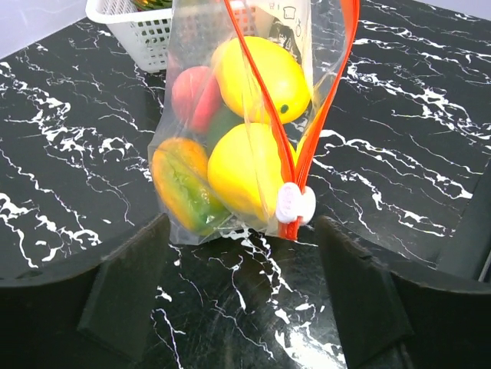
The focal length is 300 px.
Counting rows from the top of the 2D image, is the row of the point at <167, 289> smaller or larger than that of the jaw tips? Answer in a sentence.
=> The row number is larger for the point at <167, 289>.
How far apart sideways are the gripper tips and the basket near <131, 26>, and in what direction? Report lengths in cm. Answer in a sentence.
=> Centering the tool tip on the basket near <131, 26> calls for a sideways translation of 14.5 centimeters left.
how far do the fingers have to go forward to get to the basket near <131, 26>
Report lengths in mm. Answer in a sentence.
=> In the gripper's forward direction, the gap from the tips to the basket near <131, 26> measures 313 millimeters.
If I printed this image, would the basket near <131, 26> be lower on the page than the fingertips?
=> No.
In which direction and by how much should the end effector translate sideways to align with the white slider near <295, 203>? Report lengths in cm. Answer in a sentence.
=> The lateral shift required before the jaws line up with the white slider near <295, 203> is 2.1 centimeters right.
